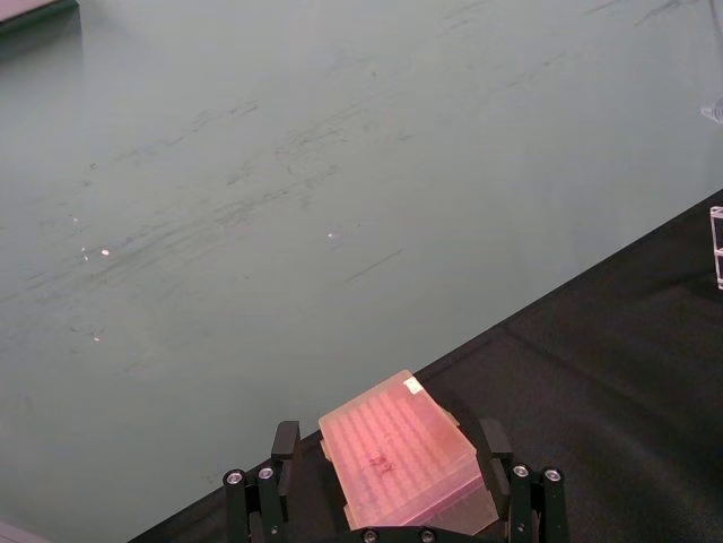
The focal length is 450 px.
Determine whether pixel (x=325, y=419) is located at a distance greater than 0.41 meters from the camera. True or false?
false
